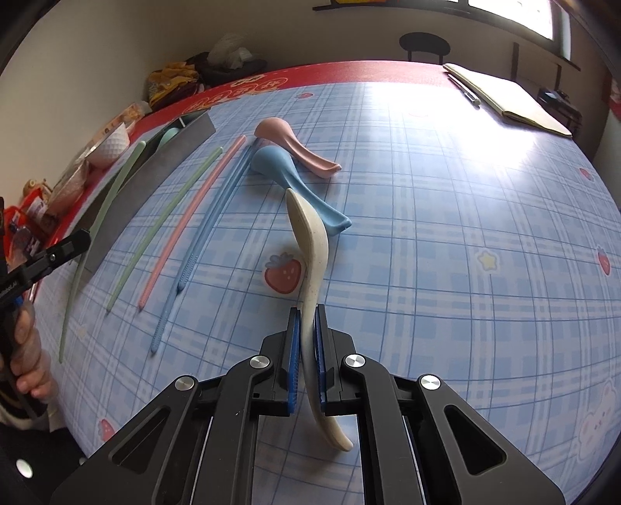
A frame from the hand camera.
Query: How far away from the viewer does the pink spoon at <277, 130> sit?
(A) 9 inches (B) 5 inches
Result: A
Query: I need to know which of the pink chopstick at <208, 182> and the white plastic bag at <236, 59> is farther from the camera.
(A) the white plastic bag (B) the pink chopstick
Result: A
